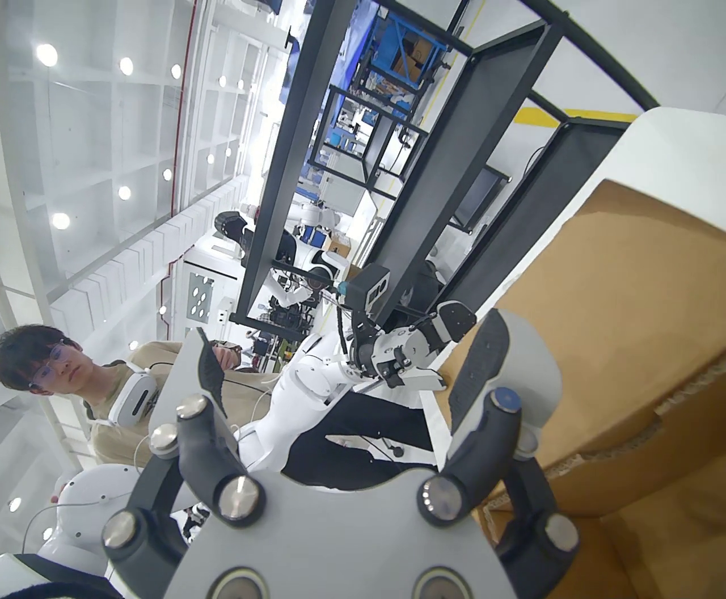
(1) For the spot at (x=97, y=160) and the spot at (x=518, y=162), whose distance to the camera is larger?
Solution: I'd go with the spot at (x=97, y=160).
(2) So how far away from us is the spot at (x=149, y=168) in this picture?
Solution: Looks like 3.96 metres.
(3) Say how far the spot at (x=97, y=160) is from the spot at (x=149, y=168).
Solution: ~0.84 metres
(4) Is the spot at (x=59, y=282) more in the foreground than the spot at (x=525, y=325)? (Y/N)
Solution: N
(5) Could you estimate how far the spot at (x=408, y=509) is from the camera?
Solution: 0.05 metres from the camera.
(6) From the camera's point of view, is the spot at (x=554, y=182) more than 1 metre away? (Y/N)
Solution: N
